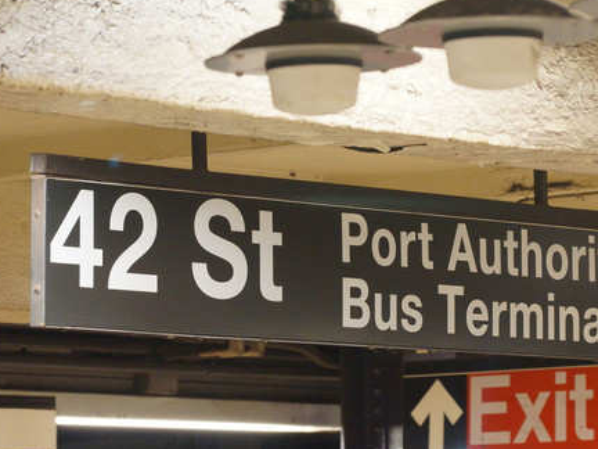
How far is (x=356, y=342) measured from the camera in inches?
306

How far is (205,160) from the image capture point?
26.2 ft

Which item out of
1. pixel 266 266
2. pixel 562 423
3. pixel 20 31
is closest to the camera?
pixel 20 31

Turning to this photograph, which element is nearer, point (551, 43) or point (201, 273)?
point (551, 43)

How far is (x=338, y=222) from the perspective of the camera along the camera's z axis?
7814 mm

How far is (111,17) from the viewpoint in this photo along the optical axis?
6.57 meters

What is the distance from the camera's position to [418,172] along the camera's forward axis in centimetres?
1275

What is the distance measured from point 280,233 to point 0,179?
401 cm

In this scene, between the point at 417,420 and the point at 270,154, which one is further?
the point at 417,420

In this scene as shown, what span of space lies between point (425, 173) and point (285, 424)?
9.13m

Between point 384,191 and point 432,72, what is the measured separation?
24.2 inches

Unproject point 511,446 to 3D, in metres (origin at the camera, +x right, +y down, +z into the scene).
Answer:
(1.01, 1.06, 15.92)

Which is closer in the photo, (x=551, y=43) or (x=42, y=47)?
(x=551, y=43)

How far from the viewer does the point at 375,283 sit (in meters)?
7.89

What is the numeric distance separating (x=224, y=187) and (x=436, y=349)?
2.86 feet

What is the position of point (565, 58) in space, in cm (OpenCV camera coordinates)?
(61, -38, 772)

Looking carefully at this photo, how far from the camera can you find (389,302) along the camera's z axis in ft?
25.9

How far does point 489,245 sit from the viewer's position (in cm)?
825

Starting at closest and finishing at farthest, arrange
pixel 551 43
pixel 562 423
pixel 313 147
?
pixel 551 43, pixel 313 147, pixel 562 423

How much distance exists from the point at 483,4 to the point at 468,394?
1165 cm

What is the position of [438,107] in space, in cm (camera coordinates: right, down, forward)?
(31, -26, 744)

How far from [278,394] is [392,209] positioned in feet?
46.6

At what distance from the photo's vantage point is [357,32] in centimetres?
525
